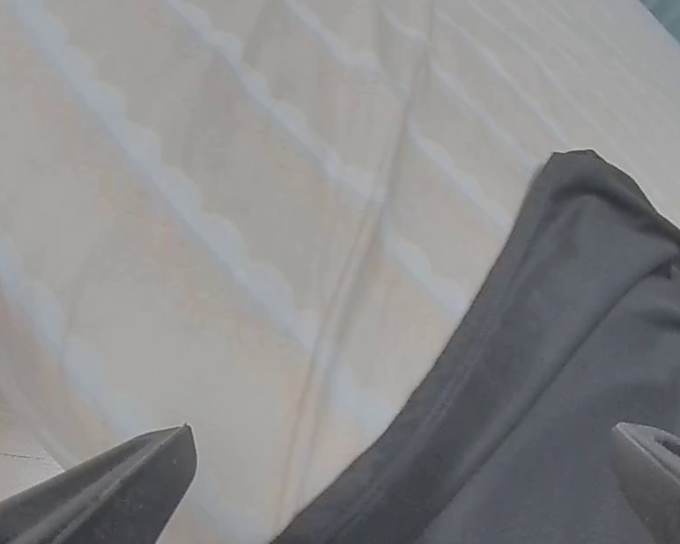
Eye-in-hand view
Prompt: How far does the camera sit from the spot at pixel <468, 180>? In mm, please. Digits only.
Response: 279

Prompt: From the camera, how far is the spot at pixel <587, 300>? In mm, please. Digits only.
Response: 259

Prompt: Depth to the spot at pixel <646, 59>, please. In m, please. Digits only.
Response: 0.645

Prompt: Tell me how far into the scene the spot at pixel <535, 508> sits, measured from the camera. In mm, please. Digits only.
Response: 196

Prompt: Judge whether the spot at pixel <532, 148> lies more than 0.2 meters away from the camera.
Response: Yes

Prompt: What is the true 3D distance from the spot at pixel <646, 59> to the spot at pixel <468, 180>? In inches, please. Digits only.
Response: 26.4

